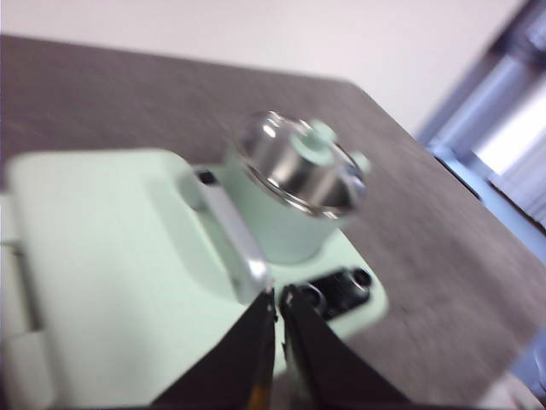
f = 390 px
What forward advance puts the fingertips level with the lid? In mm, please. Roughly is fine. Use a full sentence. Projected onto the approach axis, the distance from the fingertips to the lid comes to 309 mm.
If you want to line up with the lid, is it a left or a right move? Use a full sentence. Relative to the end effector, the lid falls on the right.
